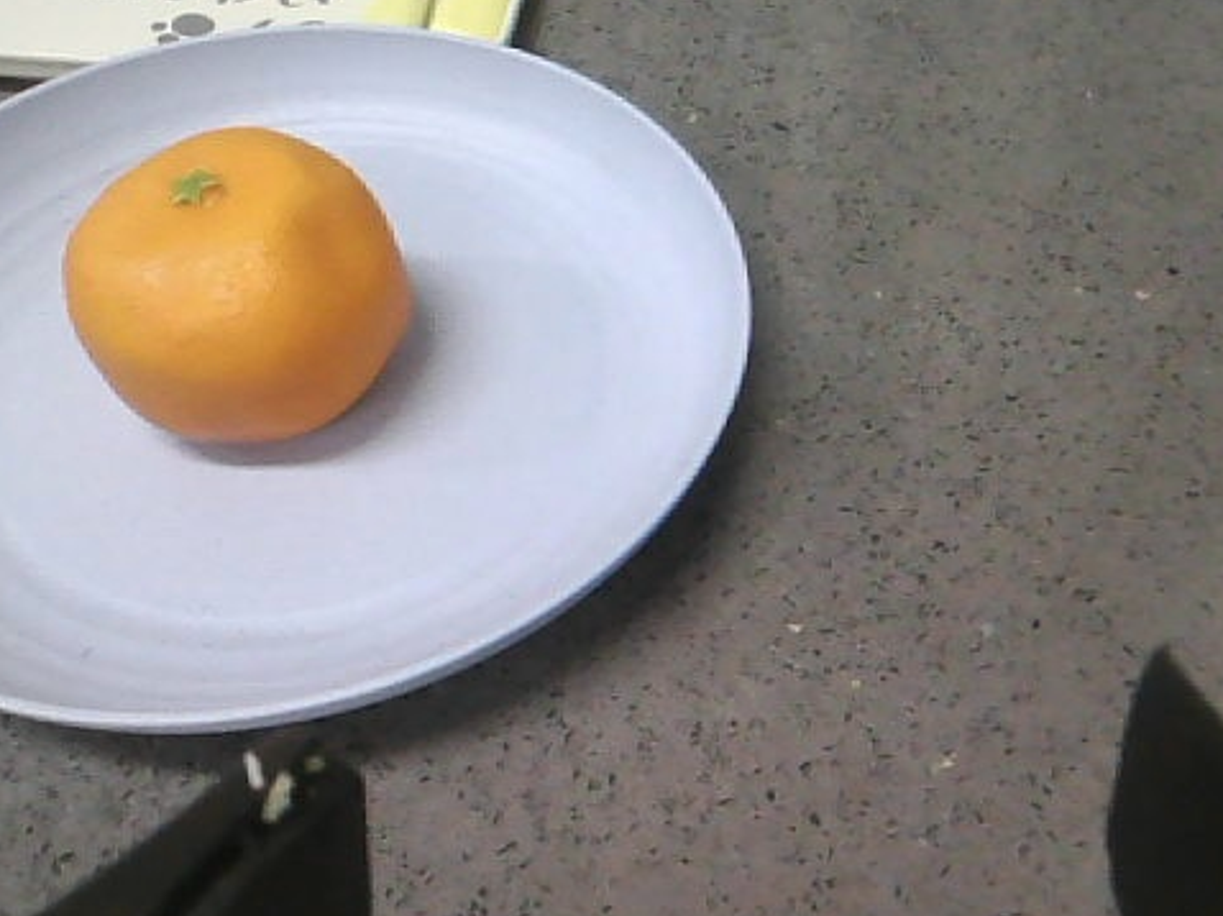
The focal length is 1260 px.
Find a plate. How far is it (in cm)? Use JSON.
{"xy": [113, 574], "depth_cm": 28.5}
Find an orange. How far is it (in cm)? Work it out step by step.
Pixel: (239, 292)
Edge pixels: (100, 373), (381, 205)
Size in the image = sqrt((381 - 100)^2 + (373 - 205)^2) = 327 px
Actual size ≈ 7.1 cm
Distance = focal length * actual size / size in the image = 1260 * 7.1 / 327 = 27.4 cm
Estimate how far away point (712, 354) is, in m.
0.299
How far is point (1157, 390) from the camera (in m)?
0.328
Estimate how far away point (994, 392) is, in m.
0.326
